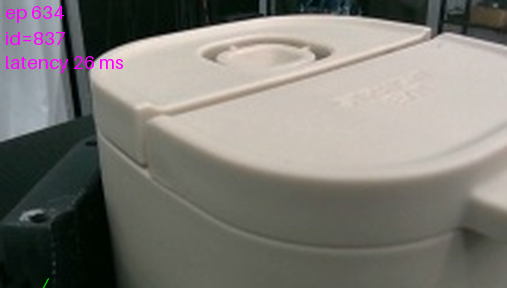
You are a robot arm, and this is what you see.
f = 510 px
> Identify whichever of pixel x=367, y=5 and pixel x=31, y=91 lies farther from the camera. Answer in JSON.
{"value": "pixel x=367, y=5"}
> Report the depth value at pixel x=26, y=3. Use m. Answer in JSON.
{"value_m": 1.67}
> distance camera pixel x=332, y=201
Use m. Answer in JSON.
{"value_m": 0.04}
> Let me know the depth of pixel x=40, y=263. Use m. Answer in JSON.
{"value_m": 0.07}
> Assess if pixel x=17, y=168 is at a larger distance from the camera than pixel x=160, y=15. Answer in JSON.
{"value": false}
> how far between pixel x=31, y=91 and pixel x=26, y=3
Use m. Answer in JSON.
{"value_m": 0.30}
